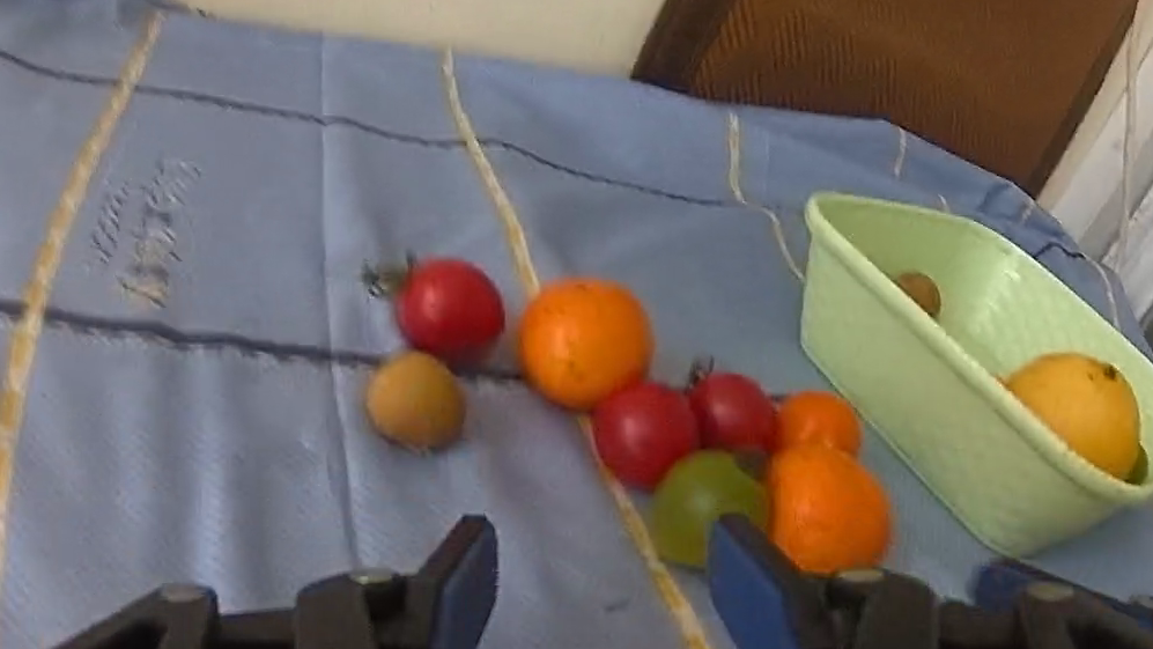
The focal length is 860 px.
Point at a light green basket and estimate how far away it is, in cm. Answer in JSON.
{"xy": [918, 377], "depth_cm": 27.8}
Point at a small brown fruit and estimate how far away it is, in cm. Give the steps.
Pixel: (418, 404)
Endpoints: (369, 384), (465, 417)
Span in the image = sqrt((465 - 369)**2 + (417 - 384)**2) = 102 px
Physical span ~ 2.5 cm
Depth = focal length * physical span / span in the image = 860 * 2.5 / 102 = 21.1 cm
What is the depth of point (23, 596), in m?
0.130
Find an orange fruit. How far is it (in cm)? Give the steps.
Pixel: (584, 336)
Endpoints: (525, 373), (641, 304)
Span in the image = sqrt((641 - 525)**2 + (373 - 304)**2) = 135 px
Physical span ~ 3.8 cm
Depth = focal length * physical span / span in the image = 860 * 3.8 / 135 = 24.2 cm
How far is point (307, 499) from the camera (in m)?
0.182
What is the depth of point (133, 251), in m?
0.221
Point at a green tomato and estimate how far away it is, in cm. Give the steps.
Pixel: (707, 487)
Endpoints: (653, 537), (751, 477)
Span in the image = sqrt((751 - 653)**2 + (537 - 477)**2) = 115 px
Physical span ~ 2.8 cm
Depth = focal length * physical span / span in the image = 860 * 2.8 / 115 = 20.9 cm
